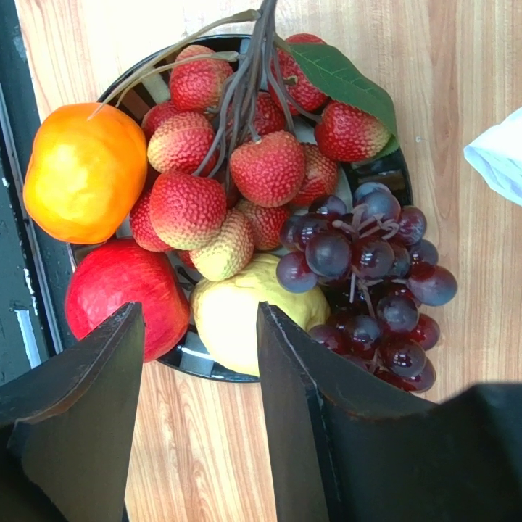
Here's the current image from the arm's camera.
object width the orange fruit seen at x=88, y=162 ... 0.063 m.
3D dist the red apple seen at x=123, y=274 to the orange fruit seen at x=88, y=162 ... 0.065 m.
the red apple depth (from camera) ... 0.264 m.
the yellow lemon-like fruit seen at x=223, y=299 camera depth ... 0.260 m.
